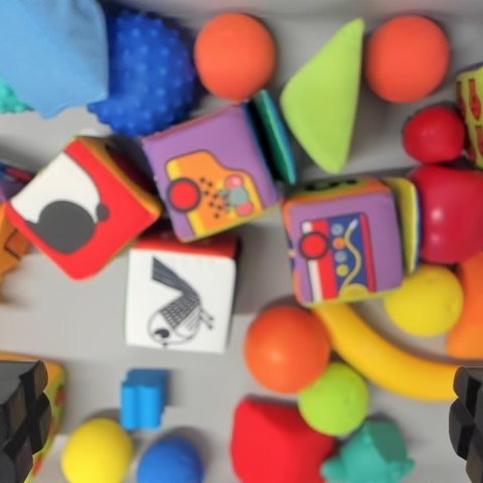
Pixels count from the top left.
Query: Which horizontal direction does the grey bin seen at (x=79, y=322) take toward the orange ball seen at (x=286, y=349) in this image, right or left?
Options: left | right
Result: right
Query: I need to know whether the small blue brick seen at (x=143, y=395) is too wide for fingers that open to 2 centimeters. Is it?
Options: No | Yes
Result: Yes
Query: The blue knobbly ball seen at (x=147, y=71) is where the red block seen at (x=280, y=442) has to end up. Which way does it move, left or right?
Options: right | left
Result: left
Query: For reaching the grey bin seen at (x=79, y=322), does the red block seen at (x=280, y=442) go up or down in the picture?
Options: up | down
Result: up
Query: Which horizontal direction in the frame leads the green ball seen at (x=333, y=399) to the grey bin seen at (x=79, y=322)?
Options: left | right
Result: left
Query: Which side of the image would the yellow ball seen at (x=96, y=452) move toward on its way to the green wedge, the left or the right?
Options: right | left
Result: right
Query: Going by the photo, to move the red apple to where the green wedge is, would you go right or left?
Options: right | left
Result: left
Query: To head to the red-and-white cube seen at (x=81, y=205), should the green ball seen at (x=333, y=399) move down or up in the image?
Options: up | down
Result: up
